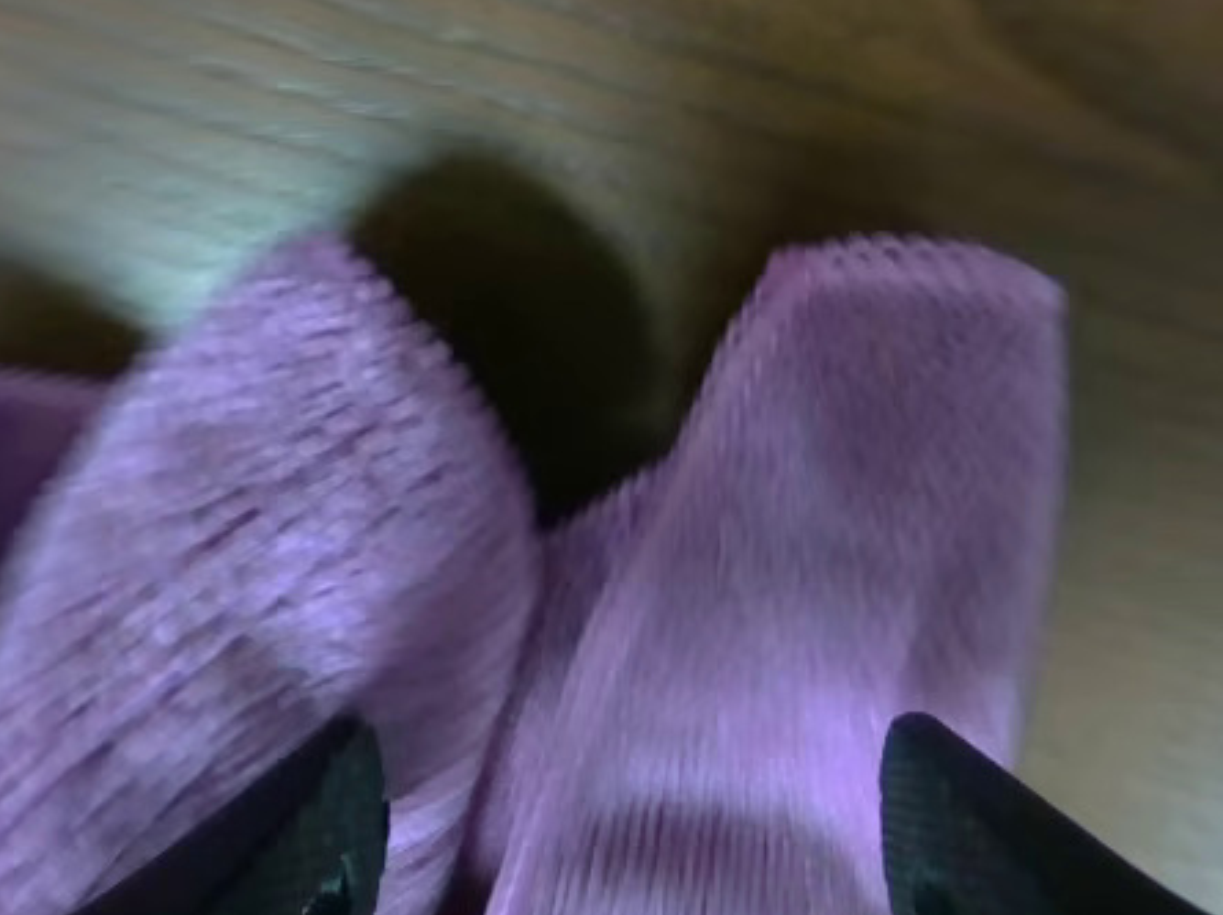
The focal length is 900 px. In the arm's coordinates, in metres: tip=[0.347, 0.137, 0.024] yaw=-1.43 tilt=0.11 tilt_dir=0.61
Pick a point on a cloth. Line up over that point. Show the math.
Cloth: pixel (633, 677)
Spot straight below the gripper: (629, 667)
Error right in the image: about 0.001 m
Error up in the image: about -0.001 m
Image right, in the arm's axes = (cos(yaw), sin(yaw)) = (cos(-1.43), sin(-1.43)) = (0.140, -0.990)
Image up, in the arm's axes = (-sin(yaw), cos(yaw)) = (0.990, 0.140)
Move = error right * image right + error up * image up = 0.001 * (0.140, -0.990) + (-0.001) * (0.990, 0.140) = (-0.001, -0.001) m
New position = tip + move = (0.347, 0.137) + (-0.001, -0.001) = (0.346, 0.136) m
Length of the move = sqrt((-0.001)^2 + (-0.001)^2) = 0.001 m
Lined up already (within 0.02 m)? 0.001 < 0.02, so yes
